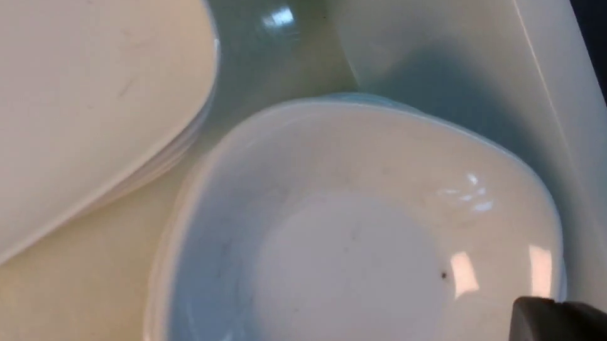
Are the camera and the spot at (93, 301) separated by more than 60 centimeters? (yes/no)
no
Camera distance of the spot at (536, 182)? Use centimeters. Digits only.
17.1
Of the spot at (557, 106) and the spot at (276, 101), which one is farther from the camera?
spot at (276, 101)
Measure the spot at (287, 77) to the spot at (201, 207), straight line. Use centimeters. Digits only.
15.4
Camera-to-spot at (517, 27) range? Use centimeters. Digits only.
18.0
